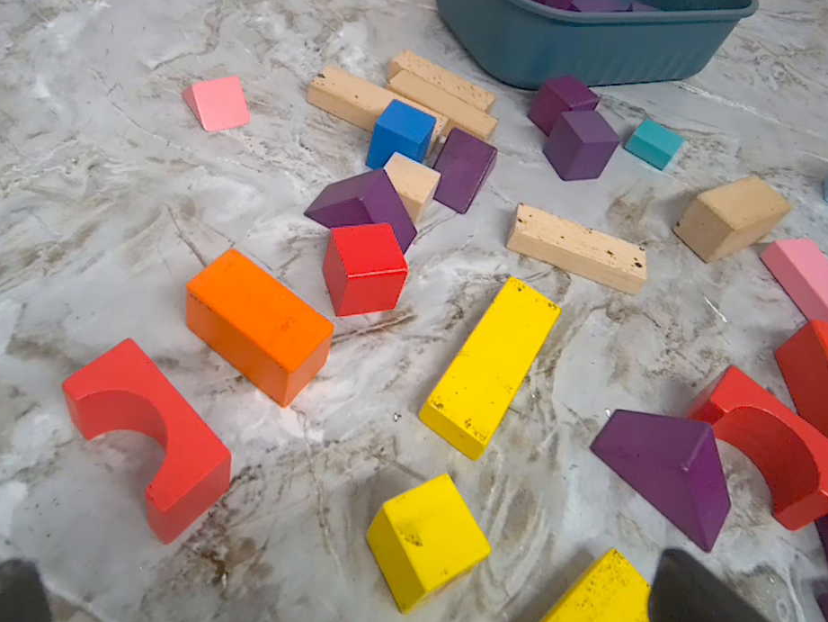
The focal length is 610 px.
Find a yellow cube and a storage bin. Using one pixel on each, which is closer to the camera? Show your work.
Yellow cube: pixel (424, 537), depth ≈ 19.7 cm
Storage bin: pixel (571, 47), depth ≈ 42.5 cm
Compare the depths: 19.7 < 42.5
Closer: yellow cube
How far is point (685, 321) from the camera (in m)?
0.32
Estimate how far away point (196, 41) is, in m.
0.40
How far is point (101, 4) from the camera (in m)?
0.41
